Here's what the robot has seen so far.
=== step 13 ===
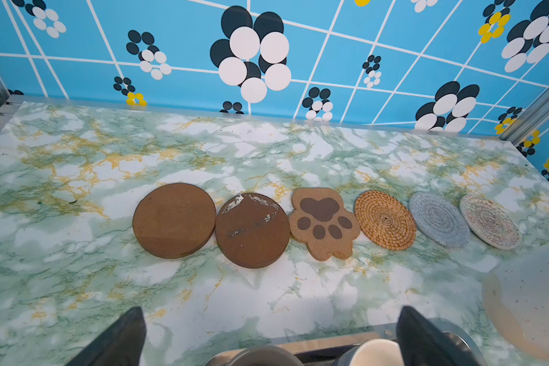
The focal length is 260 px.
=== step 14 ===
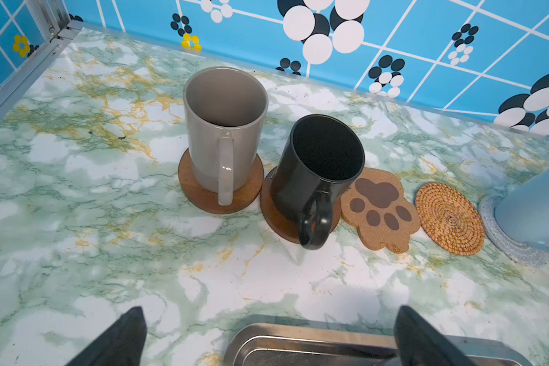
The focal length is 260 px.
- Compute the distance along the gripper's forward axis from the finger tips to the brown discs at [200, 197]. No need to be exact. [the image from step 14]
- The fingertips would come level with the brown discs at [200, 197] after a forward move of 0.21 meters.
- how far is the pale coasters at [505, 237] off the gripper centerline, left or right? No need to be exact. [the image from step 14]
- Laterally, the pale coasters at [505, 237] lie away from the gripper tips by 0.35 meters to the right.
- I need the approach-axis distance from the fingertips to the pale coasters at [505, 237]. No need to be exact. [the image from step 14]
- For the fingertips to be even with the pale coasters at [505, 237], the arm must advance 0.23 meters.
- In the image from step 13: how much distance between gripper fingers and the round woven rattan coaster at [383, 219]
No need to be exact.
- The round woven rattan coaster at [383, 219] lies roughly 0.39 meters from the fingertips.
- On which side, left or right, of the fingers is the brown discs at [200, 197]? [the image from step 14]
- The side of the gripper that the brown discs at [200, 197] is on is the left.
